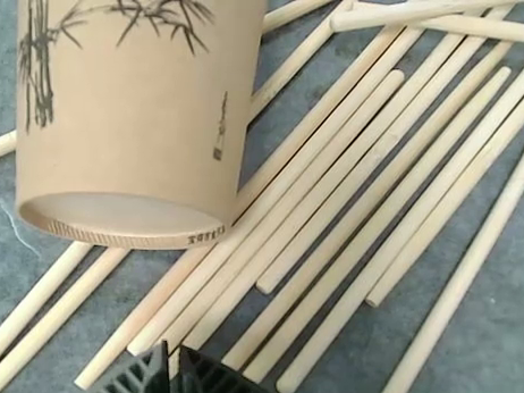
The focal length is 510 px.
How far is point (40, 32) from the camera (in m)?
0.11
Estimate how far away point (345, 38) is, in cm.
17.0
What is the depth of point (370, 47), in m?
0.17
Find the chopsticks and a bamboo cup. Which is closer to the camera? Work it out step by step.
Chopsticks: pixel (360, 205), depth ≈ 15.7 cm
Bamboo cup: pixel (133, 114), depth ≈ 10.3 cm
Depths: 10.3 < 15.7
Answer: bamboo cup
